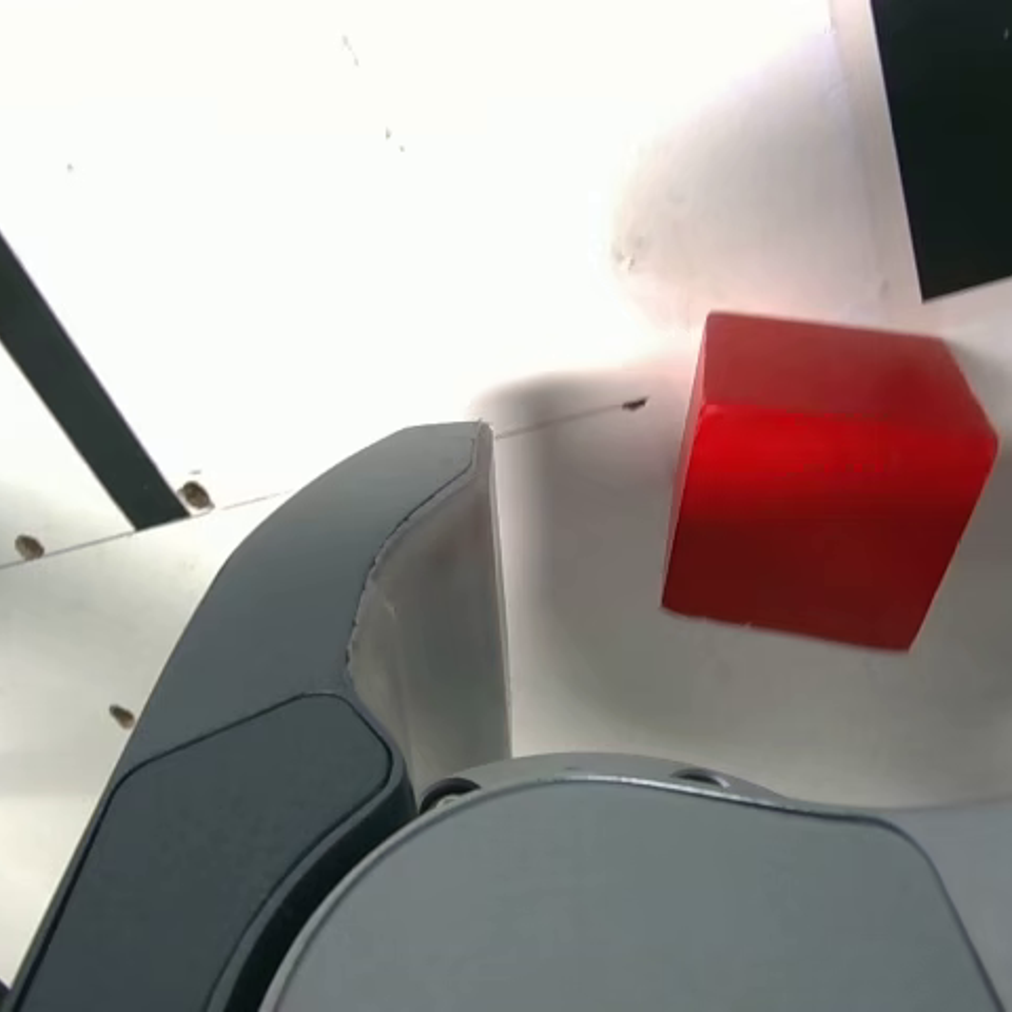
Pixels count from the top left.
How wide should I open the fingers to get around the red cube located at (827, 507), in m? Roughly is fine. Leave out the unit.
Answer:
0.04
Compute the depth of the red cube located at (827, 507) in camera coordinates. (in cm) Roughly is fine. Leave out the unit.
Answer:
12
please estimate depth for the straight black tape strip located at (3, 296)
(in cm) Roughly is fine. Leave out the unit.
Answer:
19
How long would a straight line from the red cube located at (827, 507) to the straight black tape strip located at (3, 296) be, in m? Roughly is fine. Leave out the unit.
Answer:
0.18
